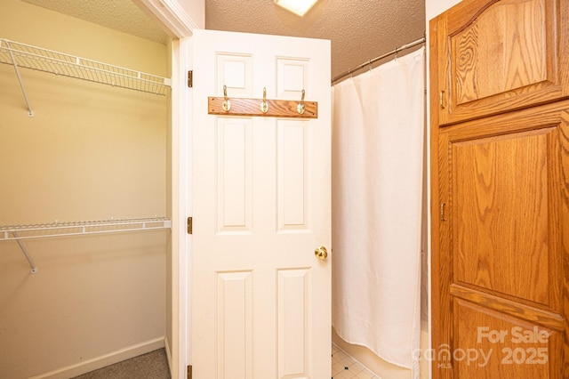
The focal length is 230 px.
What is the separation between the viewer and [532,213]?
0.76m

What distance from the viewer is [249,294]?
1.21 meters

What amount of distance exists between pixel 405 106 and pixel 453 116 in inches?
13.5

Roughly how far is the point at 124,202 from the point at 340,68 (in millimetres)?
2046

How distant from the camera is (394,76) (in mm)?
1302

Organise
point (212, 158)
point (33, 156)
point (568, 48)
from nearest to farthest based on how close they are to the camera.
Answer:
point (568, 48)
point (212, 158)
point (33, 156)

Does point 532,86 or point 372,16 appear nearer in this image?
point 532,86

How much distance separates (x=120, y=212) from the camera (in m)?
1.67

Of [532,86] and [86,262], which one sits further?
[86,262]

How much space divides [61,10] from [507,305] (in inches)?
110

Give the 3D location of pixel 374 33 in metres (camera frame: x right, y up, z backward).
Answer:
(0.63, 1.09, -1.59)

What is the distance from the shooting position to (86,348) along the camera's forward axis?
1548 millimetres

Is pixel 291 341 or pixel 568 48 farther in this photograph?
pixel 291 341

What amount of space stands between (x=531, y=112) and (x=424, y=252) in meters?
0.82

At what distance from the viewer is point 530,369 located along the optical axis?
755 millimetres

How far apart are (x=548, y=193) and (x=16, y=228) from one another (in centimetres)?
251

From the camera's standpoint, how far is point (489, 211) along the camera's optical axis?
85cm

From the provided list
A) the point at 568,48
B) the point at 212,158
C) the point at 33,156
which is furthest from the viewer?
the point at 33,156

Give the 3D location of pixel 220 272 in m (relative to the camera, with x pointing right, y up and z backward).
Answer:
(-0.34, -0.44, -1.20)

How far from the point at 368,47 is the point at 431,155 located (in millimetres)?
1136

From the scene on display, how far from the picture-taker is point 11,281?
137cm

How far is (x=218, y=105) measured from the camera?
1.18 m

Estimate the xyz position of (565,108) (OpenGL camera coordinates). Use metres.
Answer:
(0.86, 0.25, -0.69)
